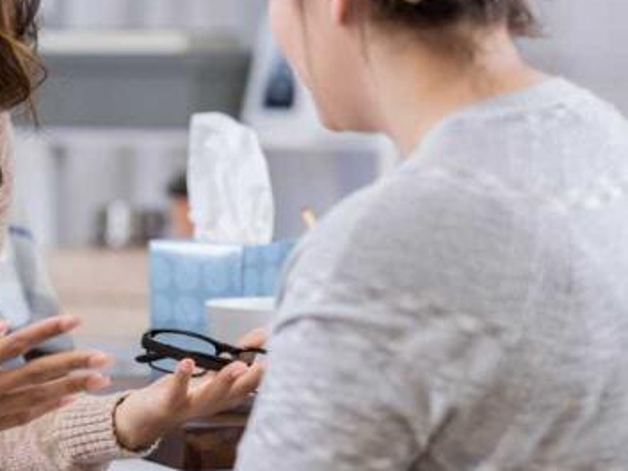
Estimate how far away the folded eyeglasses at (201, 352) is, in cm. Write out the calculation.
Endpoints: (140, 350), (266, 351)
True size ≈ 10.1 cm
Apparent size = √((266 - 140)² + (351 - 350)²) = 126 px
Focal length ≈ 3110 px
Depth = focal length · true size / apparent size = 3110 · 10.1 / 126 = 249.3 cm
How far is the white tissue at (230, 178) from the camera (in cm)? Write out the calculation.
Endpoints: (224, 114), (223, 244)
True size ≈ 12.1 cm
Apparent size = √((224 - 223)² + (244 - 114)²) = 130 px
Depth = focal length · true size / apparent size = 3110 · 12.1 / 130 = 289.5 cm
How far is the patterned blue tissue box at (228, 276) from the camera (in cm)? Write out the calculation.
Endpoints: (148, 284), (278, 284)
True size ≈ 11.8 cm
Apparent size = 278 - 148 = 130 px
Depth = focal length · true size / apparent size = 3110 · 11.8 / 130 = 282.3 cm
